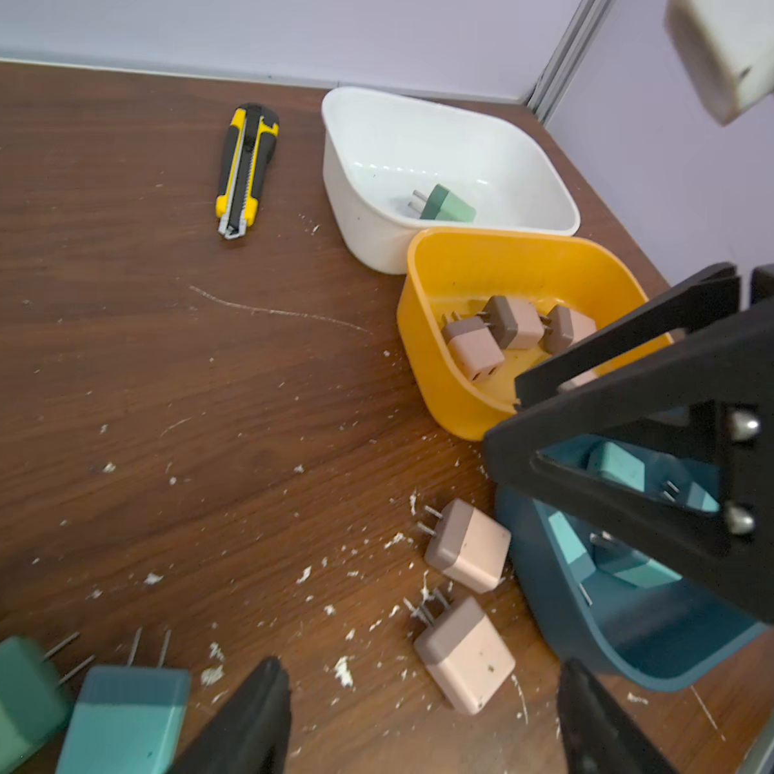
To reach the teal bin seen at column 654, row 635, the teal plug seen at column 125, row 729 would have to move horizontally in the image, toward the right.
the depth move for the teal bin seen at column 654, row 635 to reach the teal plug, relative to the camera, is closer
